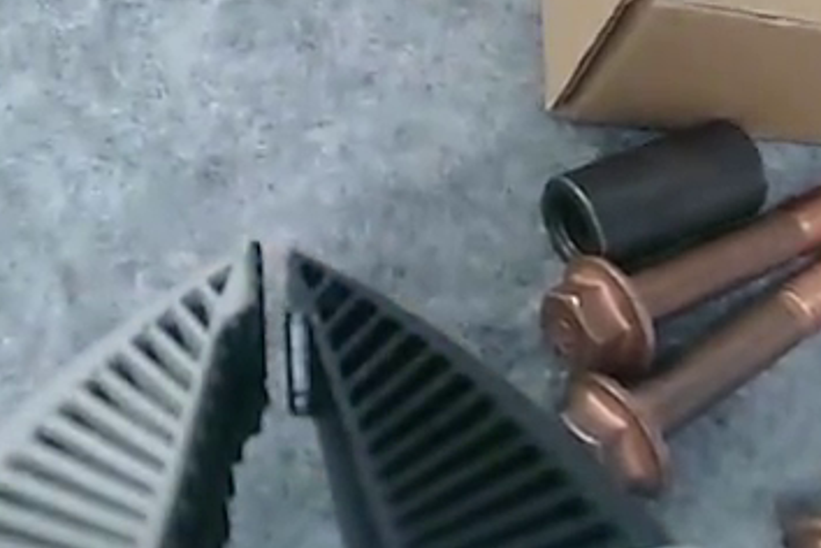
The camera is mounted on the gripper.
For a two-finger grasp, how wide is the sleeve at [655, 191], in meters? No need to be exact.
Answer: Approximately 0.02 m.
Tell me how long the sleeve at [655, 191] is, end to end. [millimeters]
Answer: Approximately 39 mm.
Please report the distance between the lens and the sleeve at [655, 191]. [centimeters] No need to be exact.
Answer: Approximately 17 cm.
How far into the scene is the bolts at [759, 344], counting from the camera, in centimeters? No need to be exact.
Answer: Approximately 17 cm.
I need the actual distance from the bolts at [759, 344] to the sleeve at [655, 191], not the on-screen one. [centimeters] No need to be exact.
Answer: Approximately 3 cm.
